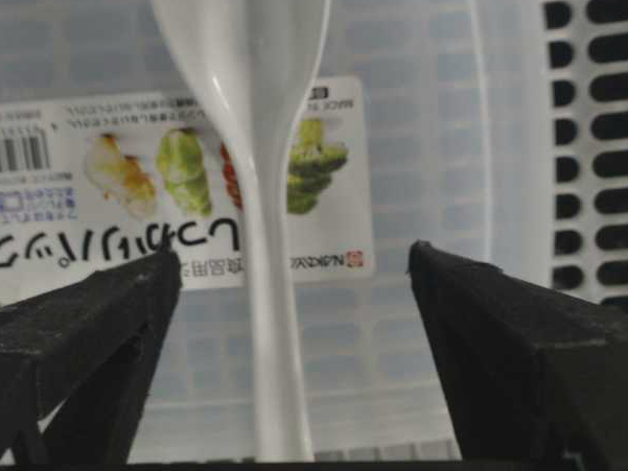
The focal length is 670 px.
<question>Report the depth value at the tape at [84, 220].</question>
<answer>Not in the image</answer>
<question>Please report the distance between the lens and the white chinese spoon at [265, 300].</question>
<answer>17.5 centimeters</answer>
